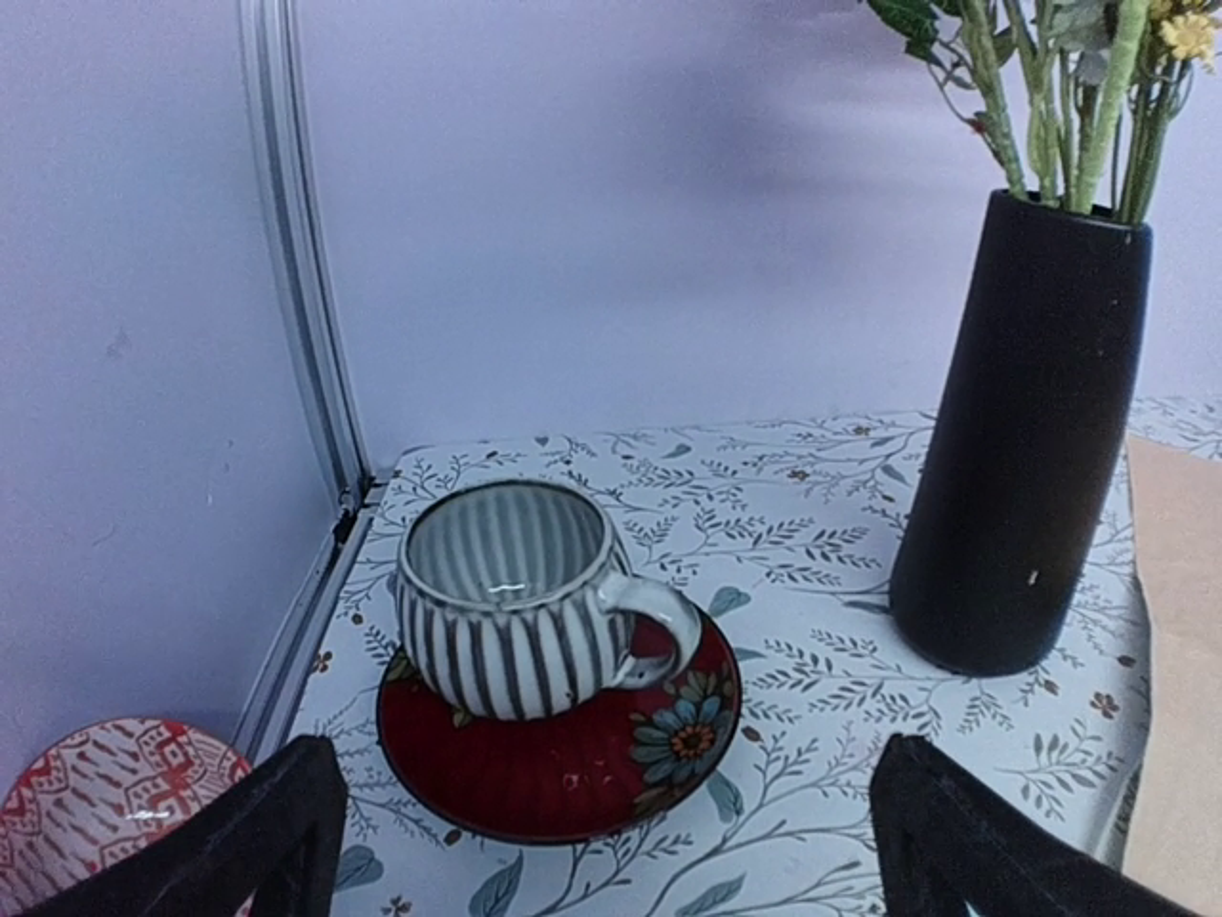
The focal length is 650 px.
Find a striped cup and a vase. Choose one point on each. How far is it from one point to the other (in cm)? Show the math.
Striped cup: pixel (506, 663), depth: about 22.5 cm
Vase: pixel (1028, 430), depth: about 21.1 cm
Difference across the image: about 21.3 cm
Depth difference = 22.5 - 21.1 = 1.4 cm
Straight-line distance = sqrt(difference across the image^2 + depth difference^2) = sqrt(21.3^2 + 1.4^2) = 21.3 cm
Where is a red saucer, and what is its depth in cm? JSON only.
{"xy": [579, 774], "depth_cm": 23.7}
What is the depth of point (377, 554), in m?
0.385
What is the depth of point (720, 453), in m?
0.473
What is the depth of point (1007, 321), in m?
0.207
